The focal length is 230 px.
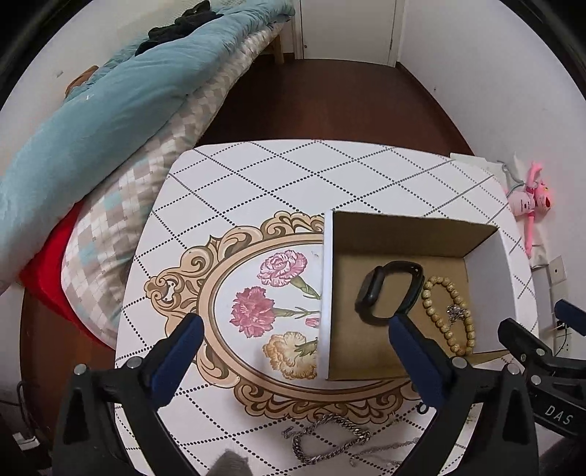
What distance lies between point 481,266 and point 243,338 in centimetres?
25.1

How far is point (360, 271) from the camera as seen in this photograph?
0.692 ft

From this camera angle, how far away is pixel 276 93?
3.800 ft

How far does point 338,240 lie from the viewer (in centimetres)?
19.7

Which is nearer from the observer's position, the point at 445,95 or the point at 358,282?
the point at 358,282

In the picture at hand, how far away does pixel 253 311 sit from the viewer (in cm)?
20.2

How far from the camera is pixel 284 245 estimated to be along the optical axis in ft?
0.75

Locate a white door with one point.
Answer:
(347, 25)

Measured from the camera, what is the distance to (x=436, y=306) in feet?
0.62

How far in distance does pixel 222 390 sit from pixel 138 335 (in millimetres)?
114

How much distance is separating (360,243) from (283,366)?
130mm

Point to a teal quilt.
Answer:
[110, 95]

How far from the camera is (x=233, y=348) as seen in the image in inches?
7.39

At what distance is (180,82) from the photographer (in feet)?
0.97

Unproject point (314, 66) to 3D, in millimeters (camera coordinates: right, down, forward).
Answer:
(156, -1477, 1376)

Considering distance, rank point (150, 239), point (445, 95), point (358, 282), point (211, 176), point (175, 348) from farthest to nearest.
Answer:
point (445, 95) → point (211, 176) → point (150, 239) → point (358, 282) → point (175, 348)

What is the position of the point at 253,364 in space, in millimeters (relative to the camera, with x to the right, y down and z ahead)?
(-37, 104, 181)

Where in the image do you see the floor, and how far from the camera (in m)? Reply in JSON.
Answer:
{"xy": [329, 102], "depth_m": 1.083}

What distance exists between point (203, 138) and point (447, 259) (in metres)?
1.17

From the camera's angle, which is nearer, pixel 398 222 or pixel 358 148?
pixel 398 222

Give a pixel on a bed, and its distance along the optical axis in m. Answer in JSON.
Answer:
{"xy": [154, 121], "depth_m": 0.293}
